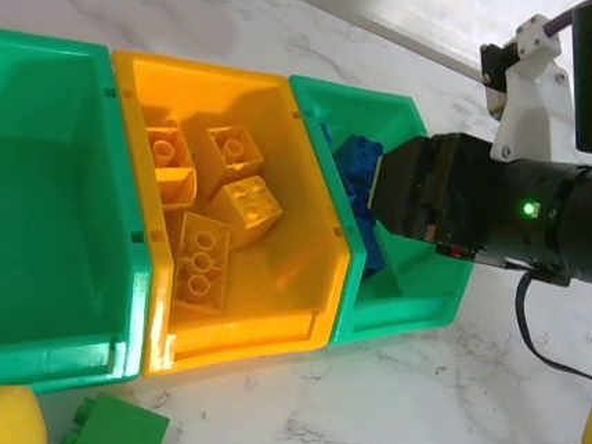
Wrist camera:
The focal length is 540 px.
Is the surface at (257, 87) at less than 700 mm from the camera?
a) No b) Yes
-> b
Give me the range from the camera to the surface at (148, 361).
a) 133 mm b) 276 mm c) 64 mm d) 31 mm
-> b
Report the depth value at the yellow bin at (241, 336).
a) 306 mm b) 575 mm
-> a
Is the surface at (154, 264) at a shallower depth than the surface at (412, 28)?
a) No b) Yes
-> b
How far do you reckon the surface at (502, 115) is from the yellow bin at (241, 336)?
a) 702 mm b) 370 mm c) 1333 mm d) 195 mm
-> d
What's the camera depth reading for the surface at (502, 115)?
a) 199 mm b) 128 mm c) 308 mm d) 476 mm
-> c
